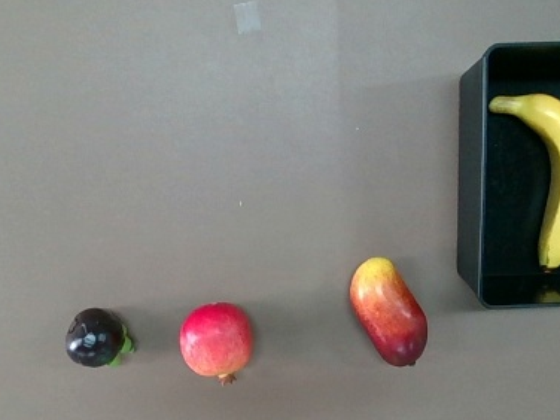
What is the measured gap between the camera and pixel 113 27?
1.998 ft

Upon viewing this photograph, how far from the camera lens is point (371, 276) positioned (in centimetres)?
59.7

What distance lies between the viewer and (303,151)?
62.2 centimetres

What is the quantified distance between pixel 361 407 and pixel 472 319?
6.35 inches

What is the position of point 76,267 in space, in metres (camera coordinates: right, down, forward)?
(-0.224, 0.063, 0.631)

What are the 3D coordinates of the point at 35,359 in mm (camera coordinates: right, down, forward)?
(-279, 170, 640)

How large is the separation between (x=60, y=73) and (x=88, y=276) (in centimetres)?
21.6

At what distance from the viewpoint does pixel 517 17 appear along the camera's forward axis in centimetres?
61.3

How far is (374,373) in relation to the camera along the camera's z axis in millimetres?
644

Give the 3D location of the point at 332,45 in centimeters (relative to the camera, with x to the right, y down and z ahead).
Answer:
(5.4, -16.9, 61.3)

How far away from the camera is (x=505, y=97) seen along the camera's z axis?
0.605 m

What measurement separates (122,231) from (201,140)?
0.131 m

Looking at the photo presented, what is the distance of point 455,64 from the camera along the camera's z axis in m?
0.617

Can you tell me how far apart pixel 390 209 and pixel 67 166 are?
0.350 m

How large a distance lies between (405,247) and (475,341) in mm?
136

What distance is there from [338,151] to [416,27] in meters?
0.148

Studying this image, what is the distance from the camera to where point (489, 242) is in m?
0.634

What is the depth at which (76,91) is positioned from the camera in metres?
0.614
